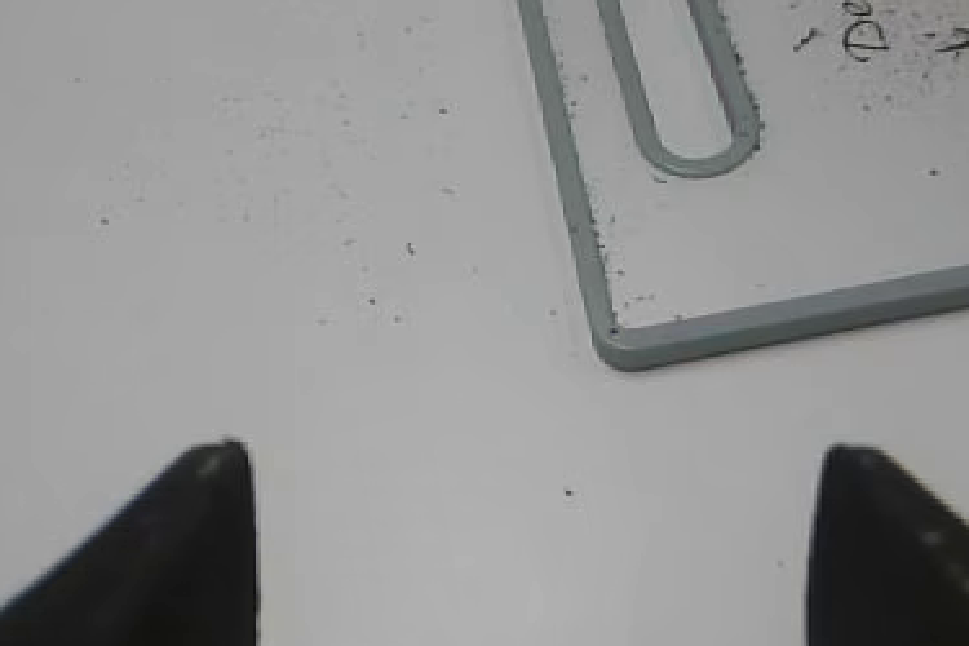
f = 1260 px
the board at (580,140) horizontal side vs hand = Right
fingertip plane to the board at (580,140) = 12 in
